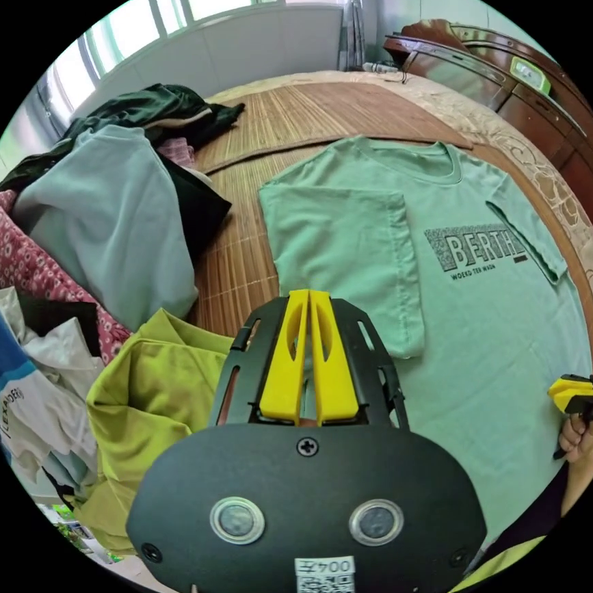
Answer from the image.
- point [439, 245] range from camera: 229 mm
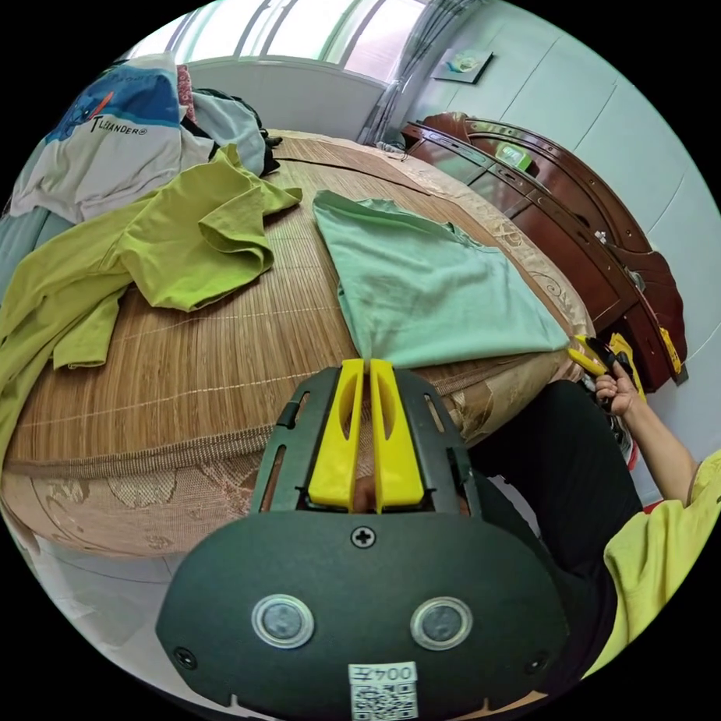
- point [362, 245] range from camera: 342 mm
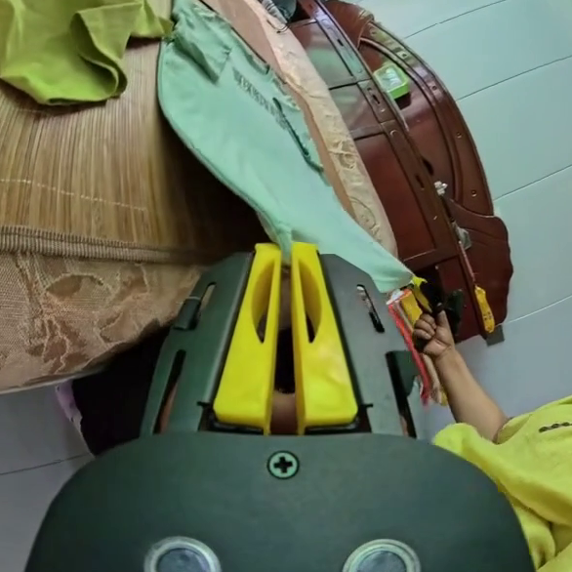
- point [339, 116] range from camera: 1315 mm
